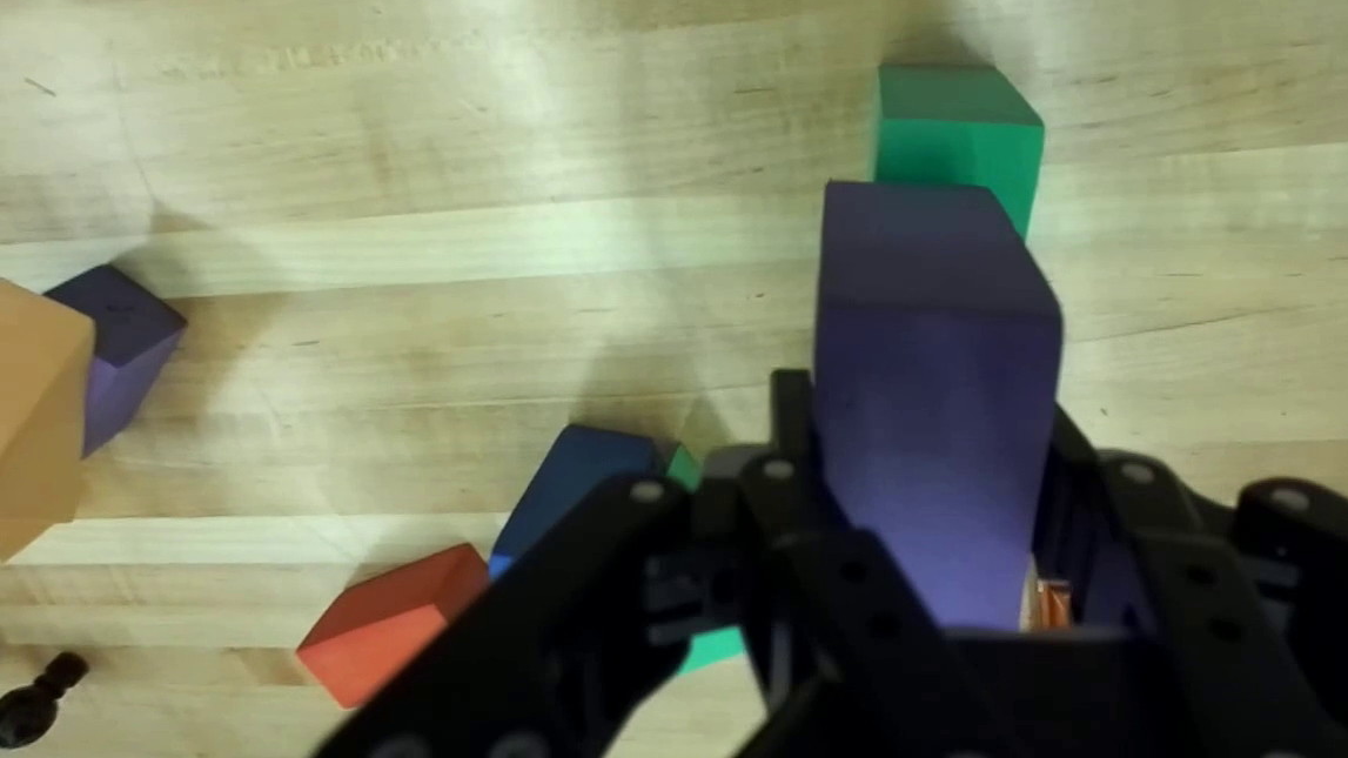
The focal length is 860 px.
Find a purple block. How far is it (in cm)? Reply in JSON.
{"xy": [937, 319], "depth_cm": 13.0}
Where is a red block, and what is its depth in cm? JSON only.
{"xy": [389, 615], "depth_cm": 34.4}
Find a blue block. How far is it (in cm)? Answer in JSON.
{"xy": [592, 454], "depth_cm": 31.9}
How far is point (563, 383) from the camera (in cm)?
32.8
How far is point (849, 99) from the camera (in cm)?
26.8
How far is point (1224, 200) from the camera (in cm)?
26.7
